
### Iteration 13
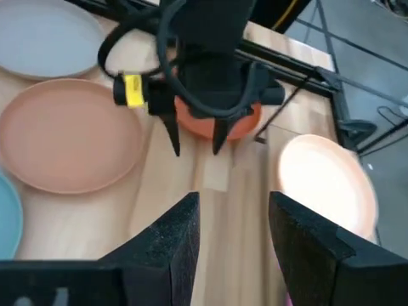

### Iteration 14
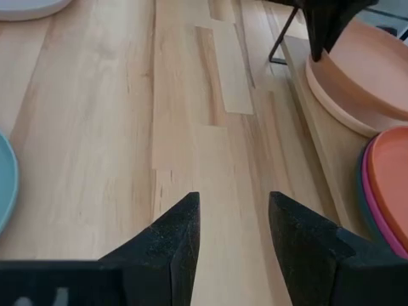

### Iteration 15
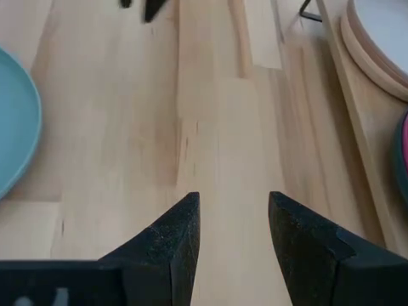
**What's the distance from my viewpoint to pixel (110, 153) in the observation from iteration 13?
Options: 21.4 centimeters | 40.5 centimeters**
40.5 centimeters

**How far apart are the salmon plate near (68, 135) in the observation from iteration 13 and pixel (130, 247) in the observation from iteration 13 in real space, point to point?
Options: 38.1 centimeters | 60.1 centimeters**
38.1 centimeters

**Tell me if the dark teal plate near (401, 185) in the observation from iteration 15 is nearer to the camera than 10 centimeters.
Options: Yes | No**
No

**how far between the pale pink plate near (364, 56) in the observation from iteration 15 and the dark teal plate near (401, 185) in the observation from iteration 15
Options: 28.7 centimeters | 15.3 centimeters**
15.3 centimeters

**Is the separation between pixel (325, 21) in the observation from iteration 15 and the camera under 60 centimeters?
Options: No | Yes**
Yes

